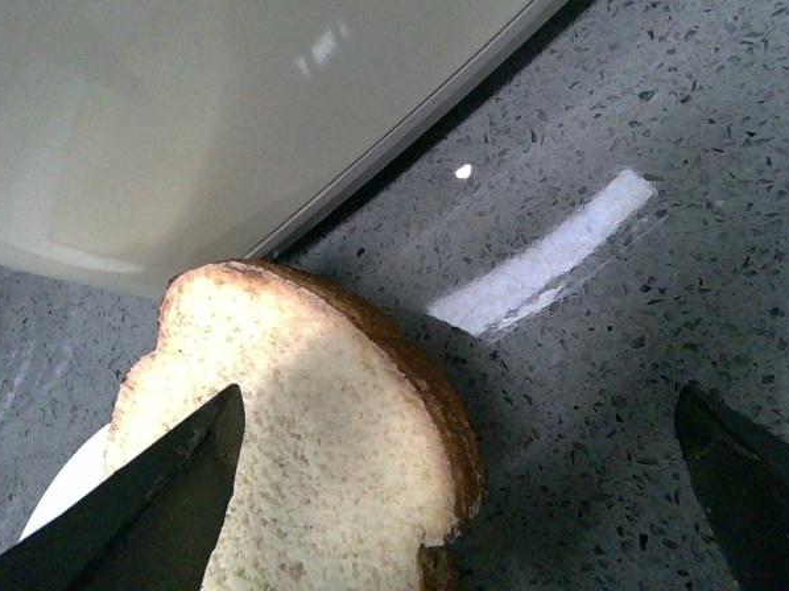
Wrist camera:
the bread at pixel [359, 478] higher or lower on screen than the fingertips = lower
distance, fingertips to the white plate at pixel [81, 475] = 14 centimeters
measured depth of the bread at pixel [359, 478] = 10 centimeters
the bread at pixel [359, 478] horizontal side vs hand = left
